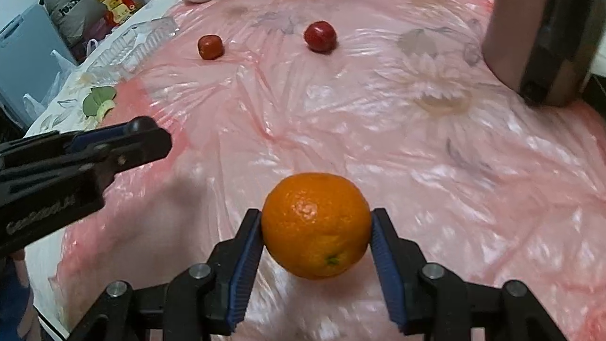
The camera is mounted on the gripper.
- Moving your eyes upward from the bottom of the picture, which do you hit first: the orange at (x=315, y=216) or the apple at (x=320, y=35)?
- The orange
- Which fits the blank to make this true, farther from or closer to: 'the orange at (x=315, y=216) is ___ the camera than the apple'?
- Closer to
- Is the sign of range_to(the orange at (x=315, y=216)) minus range_to(the apple) positive or negative?
- Negative
- Ranking the objects by how close they appear to the image's bottom edge, closest first, does the apple rank above the orange at (x=315, y=216)?
- No
